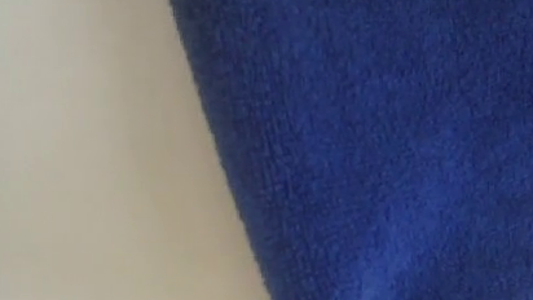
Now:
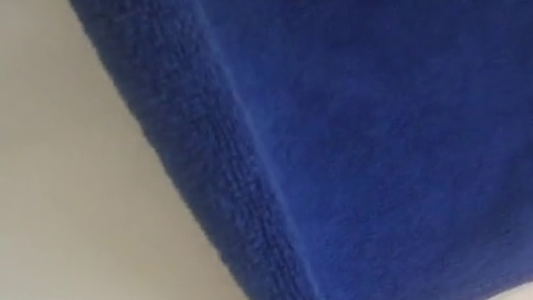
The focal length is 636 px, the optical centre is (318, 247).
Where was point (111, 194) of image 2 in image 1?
[146, 109]
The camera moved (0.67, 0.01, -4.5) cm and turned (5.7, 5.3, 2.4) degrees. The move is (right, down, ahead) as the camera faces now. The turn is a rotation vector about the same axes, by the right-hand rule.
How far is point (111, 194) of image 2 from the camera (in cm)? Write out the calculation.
In image 1: (146, 109)
Lens distortion: small
Corrected for the turn = (146, 109) rotated by (-5.7, -5.3, -2.4) degrees = (80, 180)
Shift in x = 80 − 111 = -31 px
Pixels from centre = 80 − 318 = -238 px
Depth = (focal length × move right − pixels from centre × move ahead) / shift = (636 × 0.67 − (-238) × (-4.5)) / (-31) = (426.12 − 1071) / (-31) = -644.88 / (-31) = 20.8 cm
